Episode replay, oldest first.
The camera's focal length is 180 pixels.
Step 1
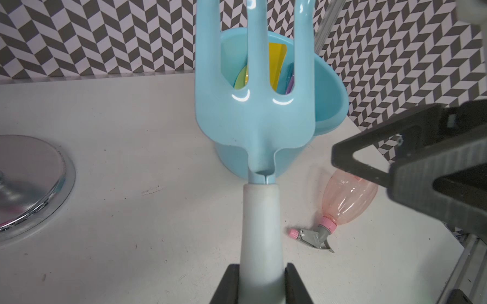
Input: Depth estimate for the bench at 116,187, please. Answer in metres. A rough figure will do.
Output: 0.30 m
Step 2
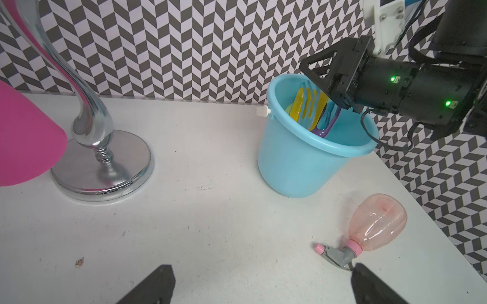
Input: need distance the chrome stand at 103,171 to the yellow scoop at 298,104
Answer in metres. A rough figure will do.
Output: 0.40 m
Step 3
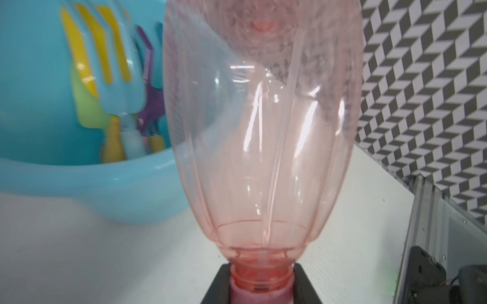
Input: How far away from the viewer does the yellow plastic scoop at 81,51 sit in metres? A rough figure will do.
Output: 0.21 m
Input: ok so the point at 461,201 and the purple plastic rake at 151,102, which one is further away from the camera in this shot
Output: the point at 461,201
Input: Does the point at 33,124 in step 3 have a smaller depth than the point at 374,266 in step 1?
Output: yes
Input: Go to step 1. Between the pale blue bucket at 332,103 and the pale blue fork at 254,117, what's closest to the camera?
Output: the pale blue fork
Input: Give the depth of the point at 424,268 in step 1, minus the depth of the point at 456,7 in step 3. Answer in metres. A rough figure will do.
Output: 0.05 m
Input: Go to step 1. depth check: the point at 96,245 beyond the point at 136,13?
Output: no
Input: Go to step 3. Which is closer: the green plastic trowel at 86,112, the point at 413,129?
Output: the green plastic trowel at 86,112
